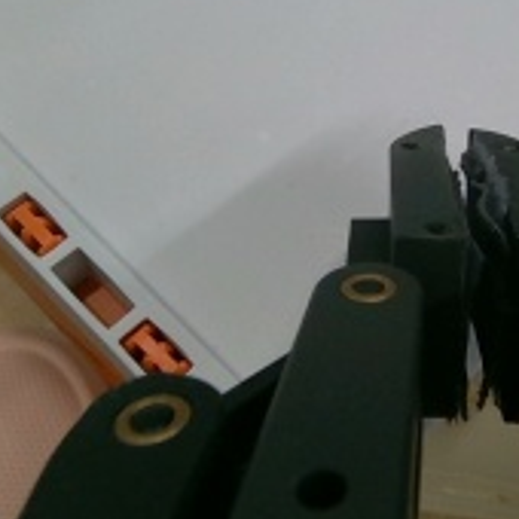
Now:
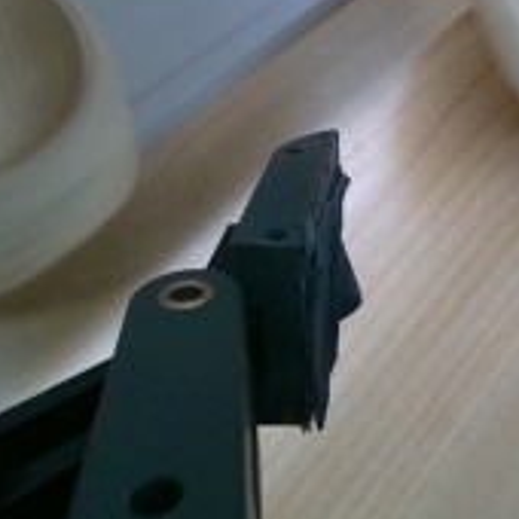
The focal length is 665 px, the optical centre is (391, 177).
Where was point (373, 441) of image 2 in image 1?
out of view
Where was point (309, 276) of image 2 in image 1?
on the gripper
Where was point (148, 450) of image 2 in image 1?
on the gripper
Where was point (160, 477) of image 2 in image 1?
on the gripper
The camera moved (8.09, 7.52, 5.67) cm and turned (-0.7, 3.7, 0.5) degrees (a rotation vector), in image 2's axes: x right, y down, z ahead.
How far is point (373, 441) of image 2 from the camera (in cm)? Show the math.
Match in image 1: out of view, so can't triangulate
Depth: about 19.8 cm
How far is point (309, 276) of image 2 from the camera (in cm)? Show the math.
Match in image 1: it moves with the camera, so can't triangulate
Depth: about 8.1 cm
